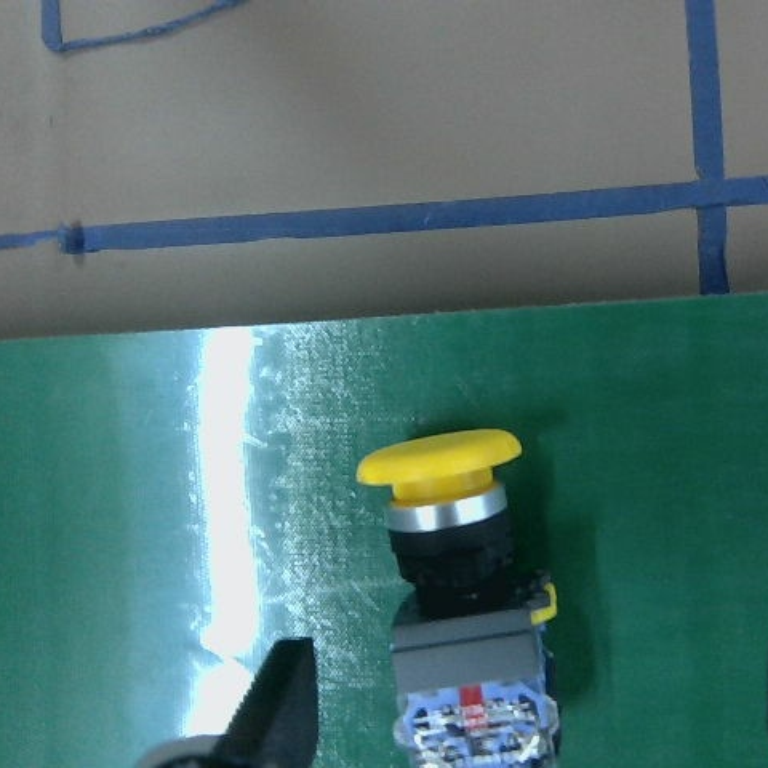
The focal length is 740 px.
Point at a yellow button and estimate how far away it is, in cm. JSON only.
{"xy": [442, 468], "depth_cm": 17.6}
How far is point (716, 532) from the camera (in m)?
0.19
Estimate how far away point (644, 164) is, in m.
0.26
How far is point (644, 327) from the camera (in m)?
0.19
